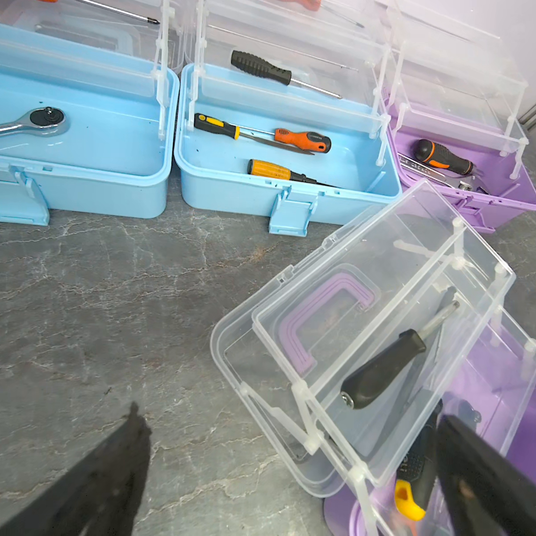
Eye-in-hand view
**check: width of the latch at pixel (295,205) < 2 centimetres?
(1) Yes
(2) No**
(2) No

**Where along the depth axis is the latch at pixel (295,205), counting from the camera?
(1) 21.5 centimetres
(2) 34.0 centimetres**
(2) 34.0 centimetres

